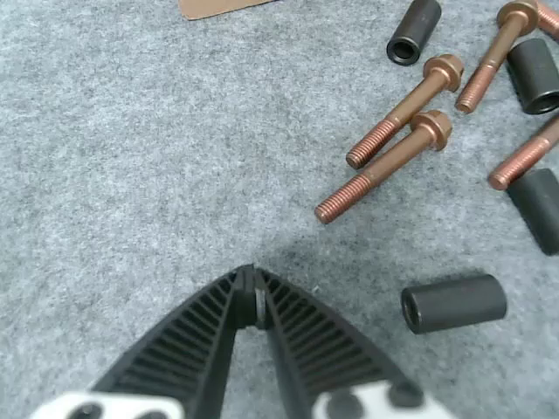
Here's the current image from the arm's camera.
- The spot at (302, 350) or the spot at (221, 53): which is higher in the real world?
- The spot at (302, 350) is higher.
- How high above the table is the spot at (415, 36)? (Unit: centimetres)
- It's 1.6 centimeters up.
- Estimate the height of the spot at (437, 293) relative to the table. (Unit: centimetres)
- It's 1.6 centimeters up.
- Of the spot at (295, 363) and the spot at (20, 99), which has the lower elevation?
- The spot at (20, 99) is lower.
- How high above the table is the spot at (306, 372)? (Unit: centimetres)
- It's 7.5 centimeters up.
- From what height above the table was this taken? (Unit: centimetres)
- The camera is at 16.7 centimeters.
